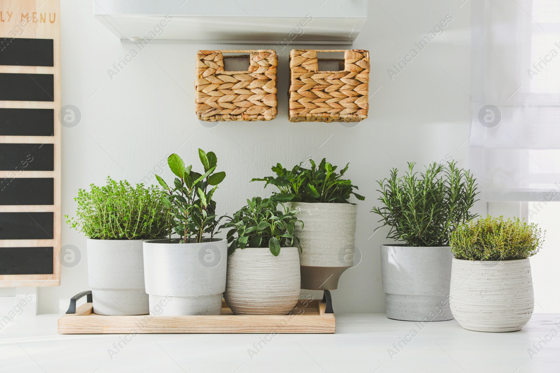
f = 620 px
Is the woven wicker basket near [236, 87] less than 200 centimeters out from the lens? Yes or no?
Yes
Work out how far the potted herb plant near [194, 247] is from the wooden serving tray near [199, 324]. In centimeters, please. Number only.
11.9
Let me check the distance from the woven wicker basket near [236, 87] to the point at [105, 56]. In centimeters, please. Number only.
27.5
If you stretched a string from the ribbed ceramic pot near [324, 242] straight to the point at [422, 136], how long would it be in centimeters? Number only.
29.2
